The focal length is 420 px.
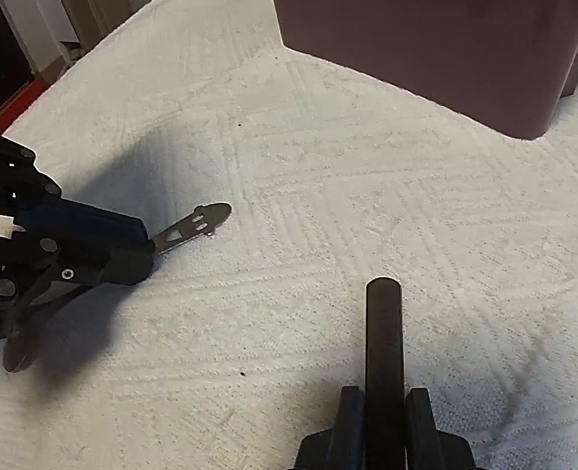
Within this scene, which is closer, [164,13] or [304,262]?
[304,262]

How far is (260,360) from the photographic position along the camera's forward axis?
0.451 ft

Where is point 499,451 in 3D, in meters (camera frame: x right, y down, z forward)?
(0.062, 0.065, 0.101)

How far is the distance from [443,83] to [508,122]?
3.7cm

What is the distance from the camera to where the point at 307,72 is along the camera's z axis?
232 mm

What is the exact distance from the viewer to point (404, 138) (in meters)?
0.184

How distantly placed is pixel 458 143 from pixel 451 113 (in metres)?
0.023

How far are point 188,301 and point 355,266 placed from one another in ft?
0.216

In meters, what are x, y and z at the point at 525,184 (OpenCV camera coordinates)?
(0.099, -0.024, 0.156)

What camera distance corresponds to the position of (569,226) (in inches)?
5.50

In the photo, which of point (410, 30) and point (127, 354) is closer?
point (127, 354)

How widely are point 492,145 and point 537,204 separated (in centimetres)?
3.8

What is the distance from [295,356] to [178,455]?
5.4cm

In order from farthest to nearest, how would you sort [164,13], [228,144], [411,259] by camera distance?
[164,13] > [228,144] > [411,259]

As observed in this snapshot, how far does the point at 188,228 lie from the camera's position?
177 mm

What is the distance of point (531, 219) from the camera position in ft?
0.478

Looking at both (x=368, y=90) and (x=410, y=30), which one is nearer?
(x=410, y=30)

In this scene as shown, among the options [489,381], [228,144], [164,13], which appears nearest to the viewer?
[489,381]

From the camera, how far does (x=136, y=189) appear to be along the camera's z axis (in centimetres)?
20.4

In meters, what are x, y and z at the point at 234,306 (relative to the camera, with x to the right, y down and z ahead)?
(-0.021, 0.026, 0.152)

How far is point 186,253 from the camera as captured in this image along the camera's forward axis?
172mm

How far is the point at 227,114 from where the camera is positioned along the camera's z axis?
0.222 m

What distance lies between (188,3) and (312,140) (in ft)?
0.843
